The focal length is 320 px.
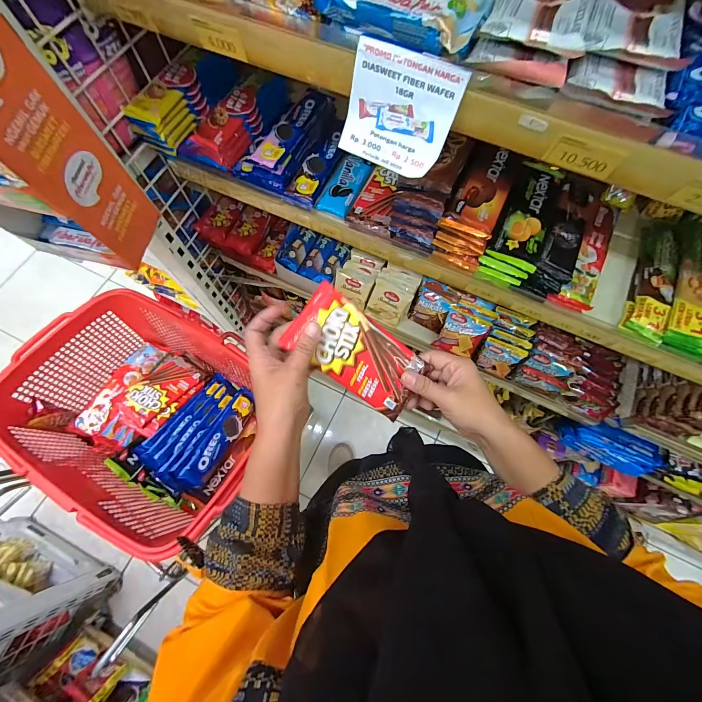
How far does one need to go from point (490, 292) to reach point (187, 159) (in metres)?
0.518

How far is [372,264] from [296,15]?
17.10 inches

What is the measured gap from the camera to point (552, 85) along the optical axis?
0.248 metres

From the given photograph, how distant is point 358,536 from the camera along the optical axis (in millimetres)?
261

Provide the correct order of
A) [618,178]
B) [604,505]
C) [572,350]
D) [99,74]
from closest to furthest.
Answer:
[618,178] < [604,505] < [99,74] < [572,350]

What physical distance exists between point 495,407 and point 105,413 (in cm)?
65.7

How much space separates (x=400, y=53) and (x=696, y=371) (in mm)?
526

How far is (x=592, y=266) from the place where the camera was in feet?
1.457

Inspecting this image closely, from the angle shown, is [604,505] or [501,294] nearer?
[604,505]

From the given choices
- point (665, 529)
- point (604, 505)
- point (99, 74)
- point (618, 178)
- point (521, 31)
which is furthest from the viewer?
point (665, 529)

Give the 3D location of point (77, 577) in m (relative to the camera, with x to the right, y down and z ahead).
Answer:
(-0.868, 0.721, 1.017)

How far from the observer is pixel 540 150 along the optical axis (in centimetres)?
28.0

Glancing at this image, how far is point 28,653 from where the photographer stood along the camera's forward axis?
87.6 cm

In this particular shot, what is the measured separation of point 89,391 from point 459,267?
71.0 centimetres

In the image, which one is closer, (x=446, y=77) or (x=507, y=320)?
(x=446, y=77)

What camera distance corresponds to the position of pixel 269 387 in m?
0.284

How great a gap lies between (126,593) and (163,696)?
125.8 centimetres

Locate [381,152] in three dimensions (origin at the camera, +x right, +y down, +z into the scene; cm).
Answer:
(3.0, -19.1, 30.7)

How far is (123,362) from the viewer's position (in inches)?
25.71

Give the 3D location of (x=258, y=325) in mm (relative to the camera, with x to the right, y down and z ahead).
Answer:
(-91, -26, 316)

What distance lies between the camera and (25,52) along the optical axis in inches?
11.02

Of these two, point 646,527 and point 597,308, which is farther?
point 646,527

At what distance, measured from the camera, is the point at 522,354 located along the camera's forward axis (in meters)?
0.601
